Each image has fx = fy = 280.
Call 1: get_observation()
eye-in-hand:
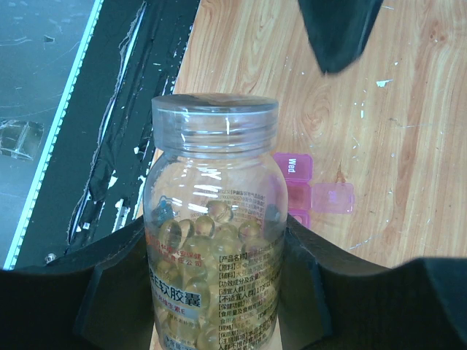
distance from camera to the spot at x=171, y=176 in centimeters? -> Close to 8.3 cm.
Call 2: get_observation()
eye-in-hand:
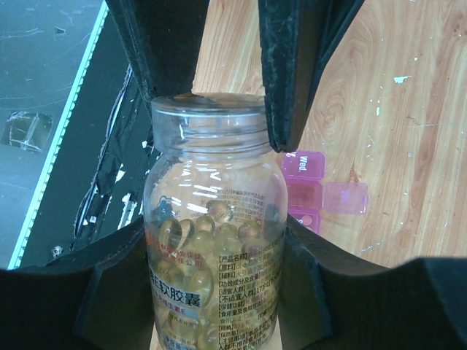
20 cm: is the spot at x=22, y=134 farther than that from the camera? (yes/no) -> Yes
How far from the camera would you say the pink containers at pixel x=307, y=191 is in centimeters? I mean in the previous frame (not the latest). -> Close to 28.5 cm.
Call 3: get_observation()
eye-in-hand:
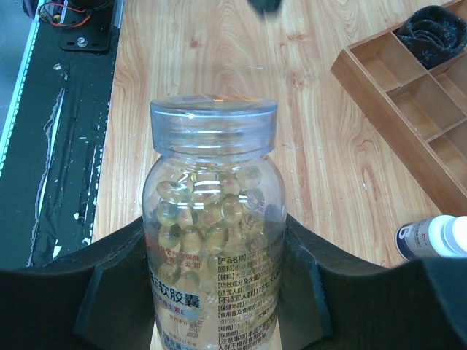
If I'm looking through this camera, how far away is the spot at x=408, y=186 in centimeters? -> About 39.3 cm from the camera.
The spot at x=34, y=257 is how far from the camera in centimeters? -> 31.9 cm from the camera.
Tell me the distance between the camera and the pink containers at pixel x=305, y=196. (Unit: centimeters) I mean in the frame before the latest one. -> Roughly 28.7 cm from the viewpoint.
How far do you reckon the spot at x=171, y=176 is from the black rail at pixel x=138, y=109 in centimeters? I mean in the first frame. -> Estimated: 26.9 cm.
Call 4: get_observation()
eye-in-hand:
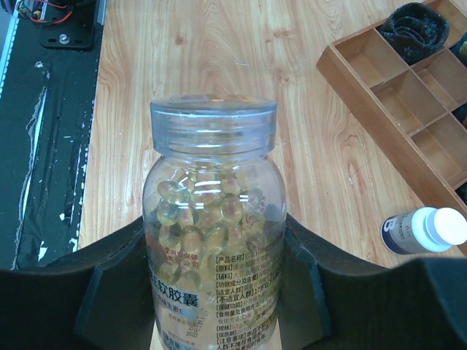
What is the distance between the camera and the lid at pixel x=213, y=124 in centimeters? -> That's 7.3 cm.
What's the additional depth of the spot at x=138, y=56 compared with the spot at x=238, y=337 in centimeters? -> Roughly 32.6 cm.
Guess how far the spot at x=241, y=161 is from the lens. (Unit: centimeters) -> It's 7.9 cm away.
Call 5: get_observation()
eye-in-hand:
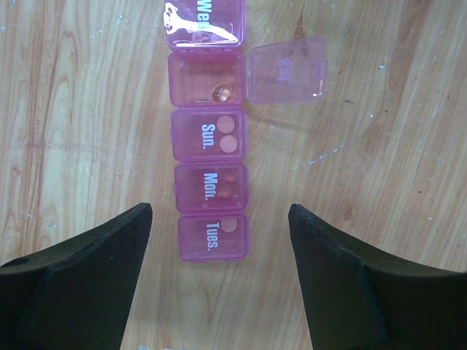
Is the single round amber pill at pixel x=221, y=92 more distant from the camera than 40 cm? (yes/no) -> No
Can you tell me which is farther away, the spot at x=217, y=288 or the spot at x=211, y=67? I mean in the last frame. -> The spot at x=217, y=288.
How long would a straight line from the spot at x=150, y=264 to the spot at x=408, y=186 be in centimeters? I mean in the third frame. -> Estimated: 40.2 cm.
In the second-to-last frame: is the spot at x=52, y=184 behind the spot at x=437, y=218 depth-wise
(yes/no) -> Yes
